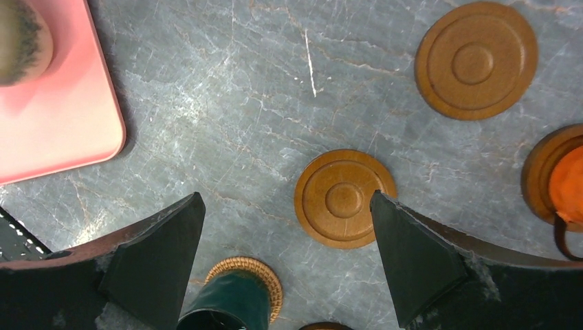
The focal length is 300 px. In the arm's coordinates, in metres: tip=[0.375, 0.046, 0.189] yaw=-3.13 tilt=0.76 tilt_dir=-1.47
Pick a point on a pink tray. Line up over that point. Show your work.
Pink tray: at (61, 120)
Spot straight below the gripper: (302, 159)
Offset right in the picture ≈ -0.283 m
Offset up in the picture ≈ 0.042 m
Picture right, in the arm's axes = (cos(yaw), sin(yaw)) = (cos(-3.13), sin(-3.13)) = (-1.000, -0.012)
Picture up, in the arm's axes = (-sin(yaw), cos(yaw)) = (0.012, -1.000)
Move = offset right × picture right + offset up × picture up = -0.283 × (-1.000, -0.012) + 0.042 × (0.012, -1.000) = (0.284, -0.039) m
New position = tip + move = (0.375, 0.046) + (0.284, -0.039) = (0.659, 0.007) m
Distance to move = √(0.284² + (-0.039)²) = 0.287 m
Lined up before moving (within 0.02 m)? 0.287 ≥ 0.02, so no
